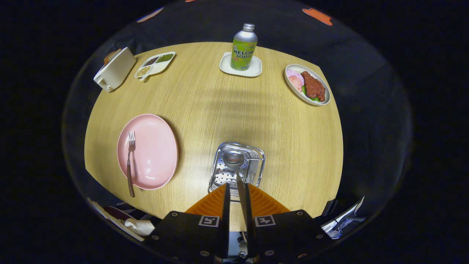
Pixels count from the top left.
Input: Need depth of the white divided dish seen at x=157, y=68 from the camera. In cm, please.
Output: 27.7 cm.
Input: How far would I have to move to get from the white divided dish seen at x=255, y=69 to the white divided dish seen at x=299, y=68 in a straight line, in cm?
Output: 17.9 cm.
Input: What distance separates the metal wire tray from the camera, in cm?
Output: 25.2 cm.
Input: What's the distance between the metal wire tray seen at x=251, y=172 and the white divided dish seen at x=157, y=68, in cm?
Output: 47.7 cm.
